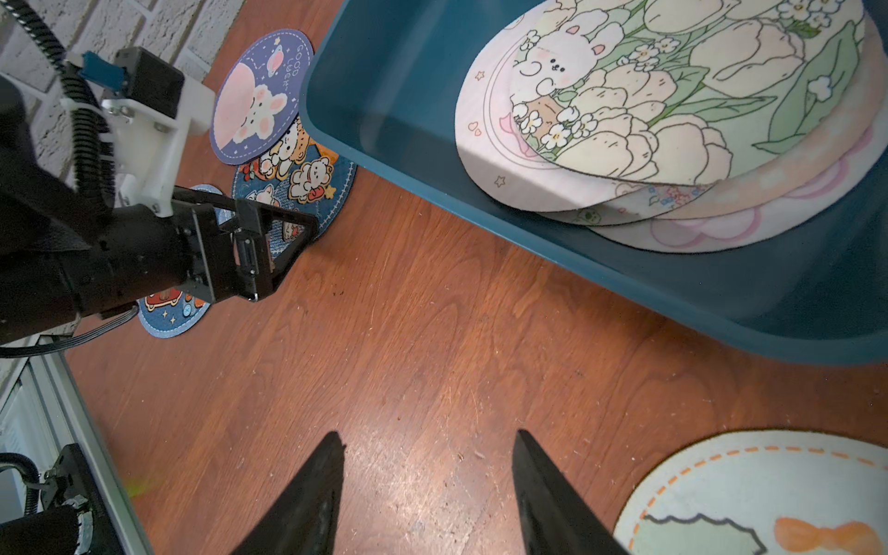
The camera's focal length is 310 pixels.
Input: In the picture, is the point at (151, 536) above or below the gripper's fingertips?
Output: Below.
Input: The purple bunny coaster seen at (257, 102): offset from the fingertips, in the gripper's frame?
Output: Left by 8.5 inches; up by 3.6 inches; forward by 14.2 inches.
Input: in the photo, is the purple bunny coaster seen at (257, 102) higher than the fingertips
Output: Yes.
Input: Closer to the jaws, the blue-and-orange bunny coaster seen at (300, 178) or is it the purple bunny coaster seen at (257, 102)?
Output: The blue-and-orange bunny coaster.
